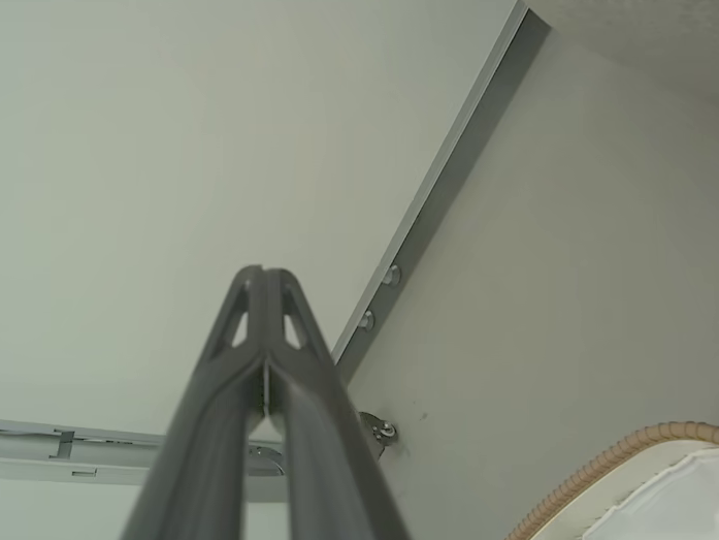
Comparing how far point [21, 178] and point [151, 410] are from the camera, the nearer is point [21, 178].
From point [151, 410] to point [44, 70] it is 59.0 cm.
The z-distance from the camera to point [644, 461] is 39.2 cm.
